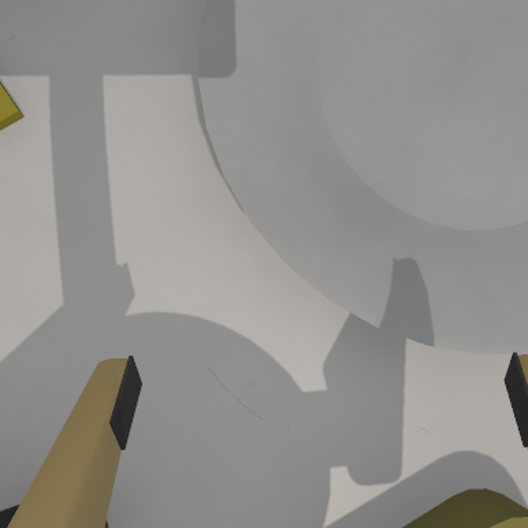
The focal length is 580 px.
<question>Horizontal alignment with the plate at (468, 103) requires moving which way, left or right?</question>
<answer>right</answer>
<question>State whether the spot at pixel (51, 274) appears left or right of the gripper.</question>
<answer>left</answer>
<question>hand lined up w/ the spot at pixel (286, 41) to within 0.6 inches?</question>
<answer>no</answer>
